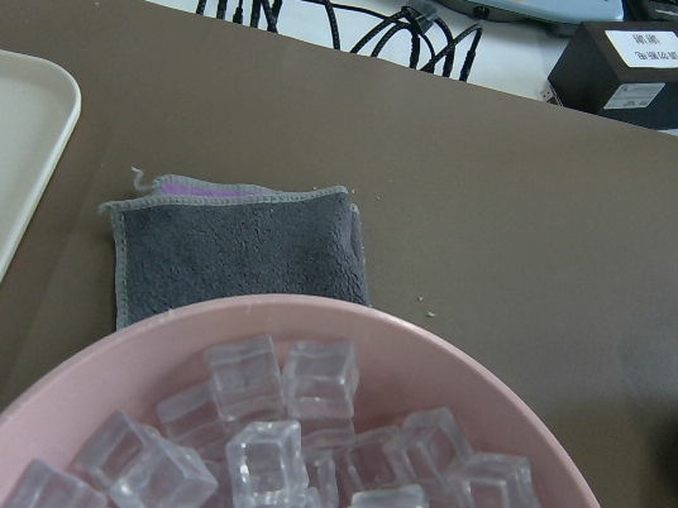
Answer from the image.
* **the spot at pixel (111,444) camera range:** 19.3 cm
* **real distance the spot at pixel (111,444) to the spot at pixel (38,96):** 23.7 cm
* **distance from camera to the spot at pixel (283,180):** 34.5 cm
